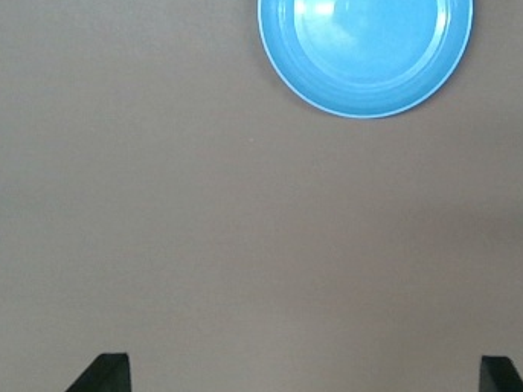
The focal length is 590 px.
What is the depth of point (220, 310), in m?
0.639
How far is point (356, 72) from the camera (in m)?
0.579
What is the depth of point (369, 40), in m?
0.573
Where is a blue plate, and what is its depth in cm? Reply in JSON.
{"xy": [363, 8], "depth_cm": 56.7}
